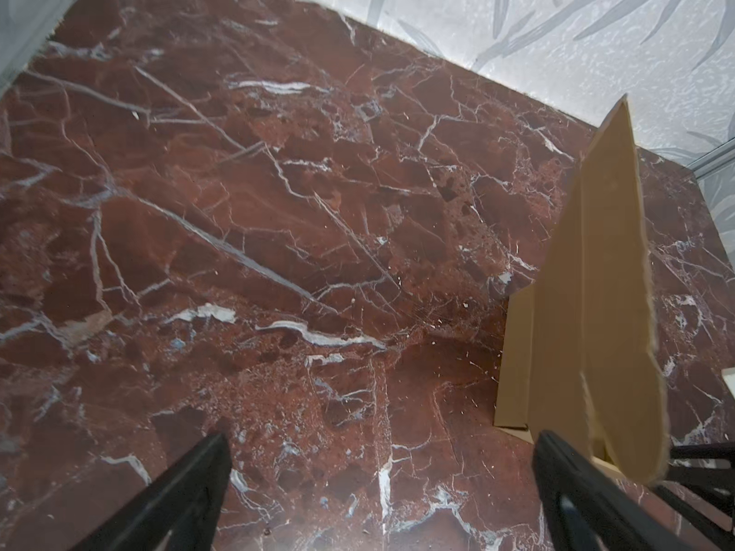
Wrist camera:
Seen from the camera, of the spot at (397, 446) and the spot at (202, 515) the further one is the spot at (397, 446).
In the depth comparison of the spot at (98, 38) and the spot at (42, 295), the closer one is the spot at (42, 295).
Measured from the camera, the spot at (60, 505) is 217 mm away.
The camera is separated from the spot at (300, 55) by 427 mm.
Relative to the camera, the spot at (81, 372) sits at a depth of 244 mm.
